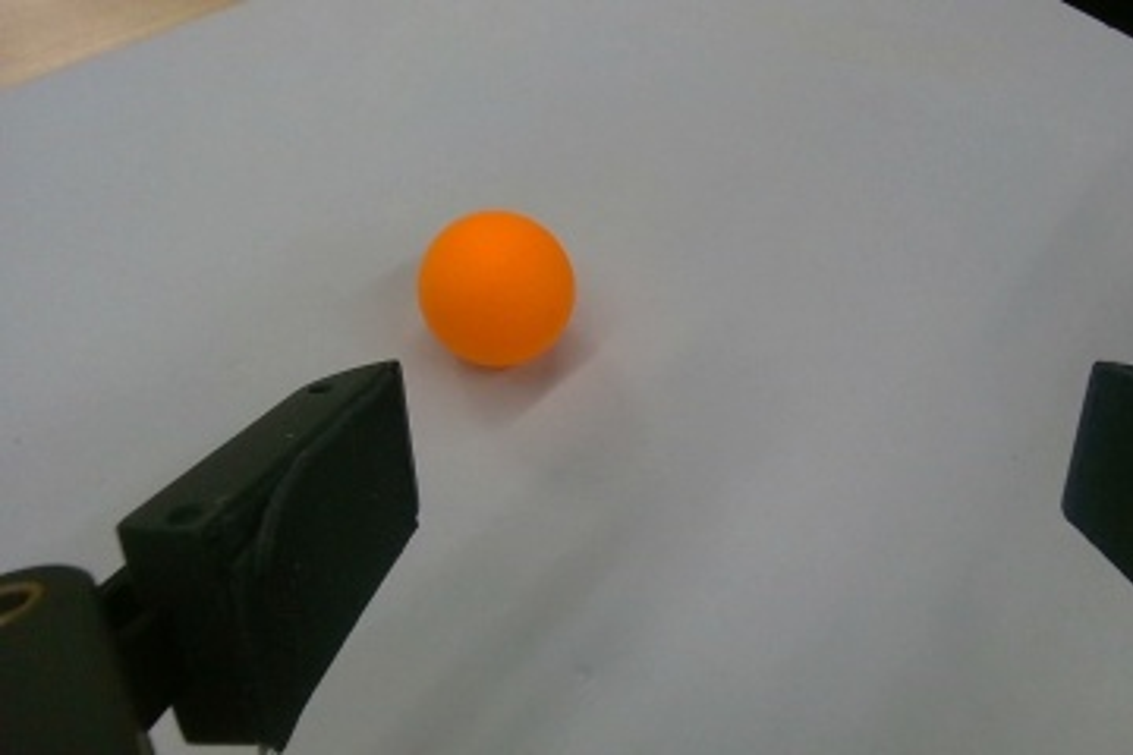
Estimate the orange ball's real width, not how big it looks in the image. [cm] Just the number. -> 4
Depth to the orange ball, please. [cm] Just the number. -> 17
